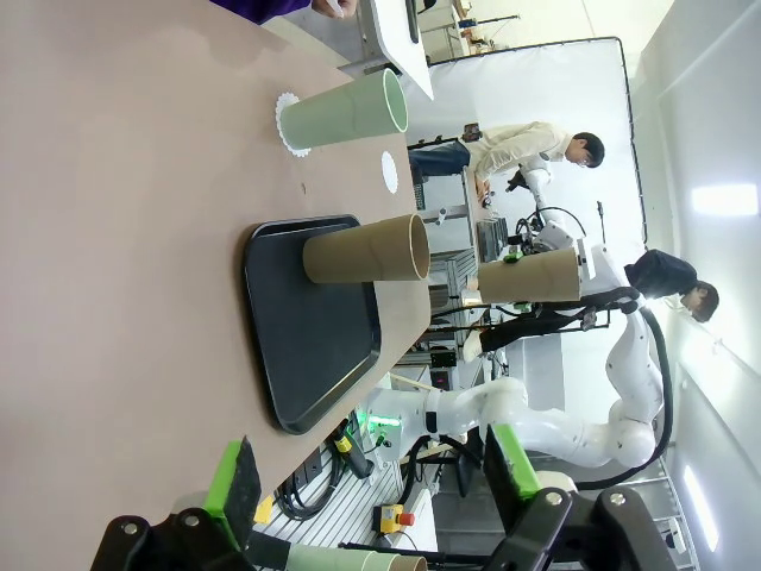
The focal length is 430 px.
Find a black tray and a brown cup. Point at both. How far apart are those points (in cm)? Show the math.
Black tray: pixel (315, 332), depth: about 59.5 cm
Brown cup: pixel (387, 250), depth: about 51.9 cm
Difference in the image plane: about 14.5 cm
Depth difference = 59.5 - 51.9 = 7.6 cm
Total distance = sqrt(difference in the image plane^2 + depth difference^2) = sqrt(14.5^2 + 7.6^2) = 16.4 cm
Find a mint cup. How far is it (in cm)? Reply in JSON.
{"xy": [365, 107], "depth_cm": 50.0}
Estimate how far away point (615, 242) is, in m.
3.154
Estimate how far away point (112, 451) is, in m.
0.279
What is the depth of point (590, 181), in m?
3.090
